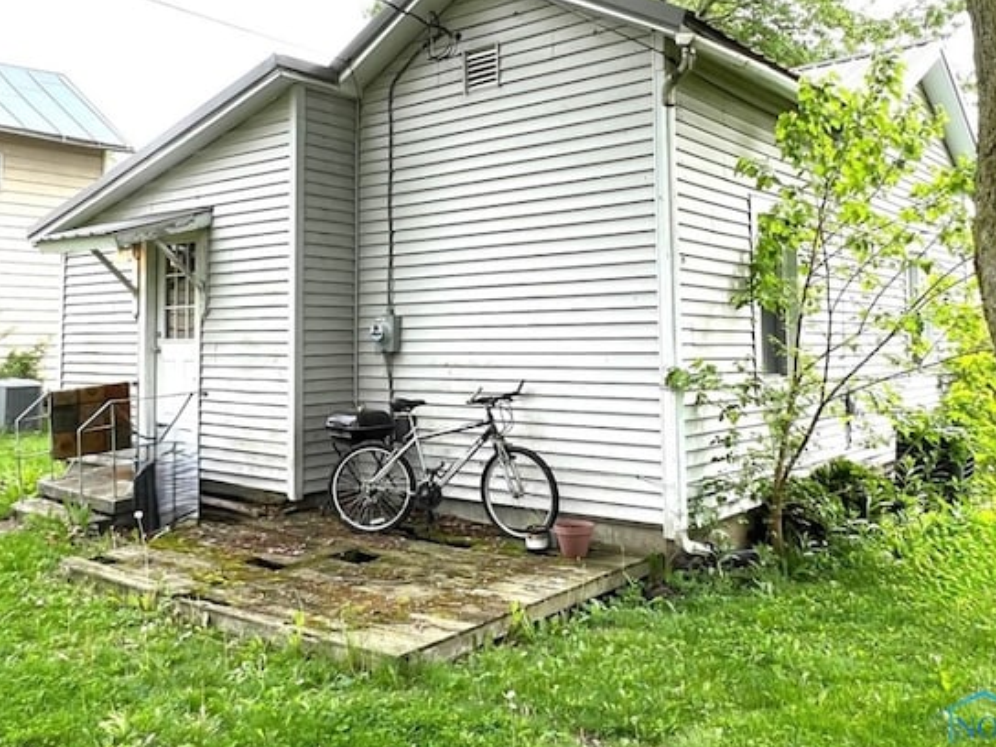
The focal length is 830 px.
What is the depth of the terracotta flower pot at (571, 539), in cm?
575.0
